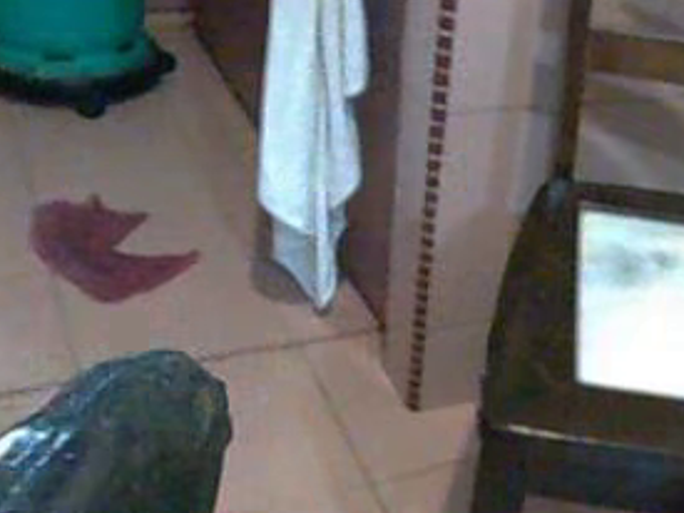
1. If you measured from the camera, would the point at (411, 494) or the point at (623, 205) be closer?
The point at (623, 205).
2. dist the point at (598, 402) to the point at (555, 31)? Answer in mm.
475 millimeters.
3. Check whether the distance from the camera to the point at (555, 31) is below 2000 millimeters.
Yep.
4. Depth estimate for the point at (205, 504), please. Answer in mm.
97 millimeters.
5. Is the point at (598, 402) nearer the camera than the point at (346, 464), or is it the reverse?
The point at (598, 402).
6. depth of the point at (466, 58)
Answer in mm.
1006 millimeters.
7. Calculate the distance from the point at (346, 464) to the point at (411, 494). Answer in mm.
86 millimeters.
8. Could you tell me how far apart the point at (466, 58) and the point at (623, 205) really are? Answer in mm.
224 millimeters.
